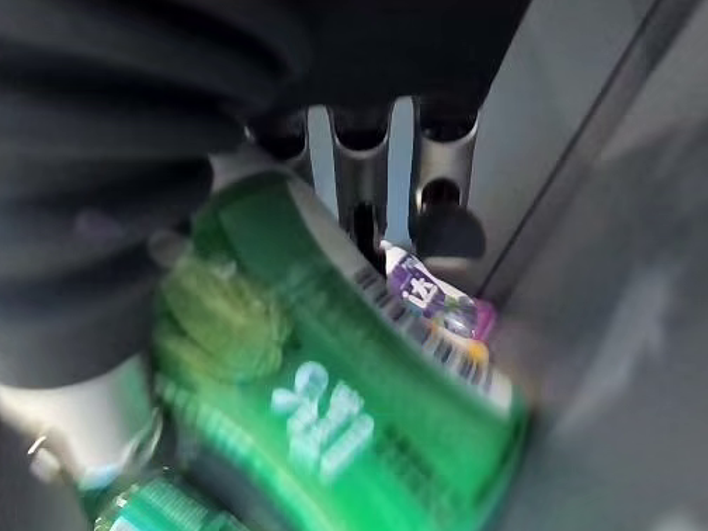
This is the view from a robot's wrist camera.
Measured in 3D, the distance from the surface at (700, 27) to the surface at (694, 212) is nine centimetres.
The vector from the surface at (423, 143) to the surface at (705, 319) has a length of seven centimetres.
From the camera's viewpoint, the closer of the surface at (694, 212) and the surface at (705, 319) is the surface at (705, 319).
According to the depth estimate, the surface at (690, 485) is seven centimetres from the camera.
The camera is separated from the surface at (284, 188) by nine centimetres.
